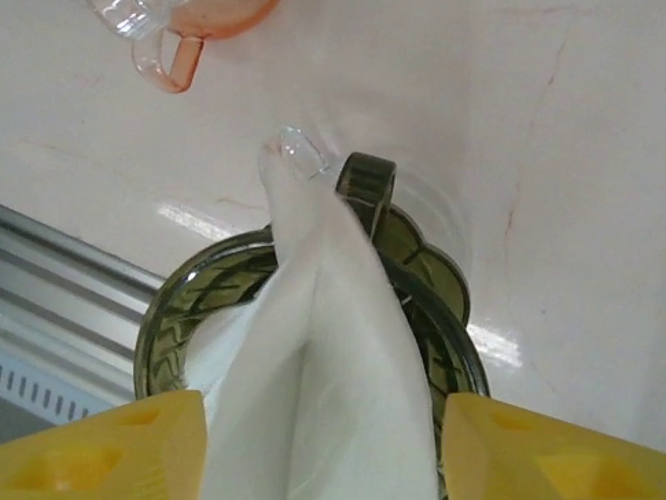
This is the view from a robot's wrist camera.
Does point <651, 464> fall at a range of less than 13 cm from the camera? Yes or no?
Yes.

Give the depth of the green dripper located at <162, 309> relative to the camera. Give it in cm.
The distance between the lens and the green dripper located at <162, 309> is 15.6 cm.

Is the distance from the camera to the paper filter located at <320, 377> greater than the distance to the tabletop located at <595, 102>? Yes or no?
No.

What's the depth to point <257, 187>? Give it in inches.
The camera sees point <257, 187> at a depth of 12.7 in.

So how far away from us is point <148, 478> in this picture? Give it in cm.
The camera is separated from point <148, 478> by 6.7 cm.

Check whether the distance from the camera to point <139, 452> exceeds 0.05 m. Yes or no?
Yes.

